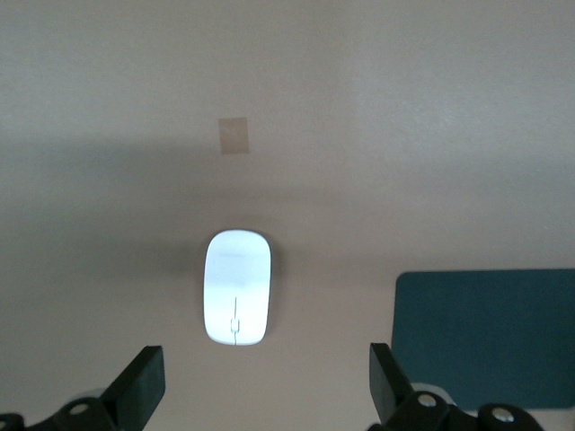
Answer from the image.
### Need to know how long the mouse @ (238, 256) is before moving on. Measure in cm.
I'd put the mouse @ (238, 256) at 11.4cm.

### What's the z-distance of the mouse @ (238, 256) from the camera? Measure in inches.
Roughly 12.4in.

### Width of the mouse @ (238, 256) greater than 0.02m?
yes

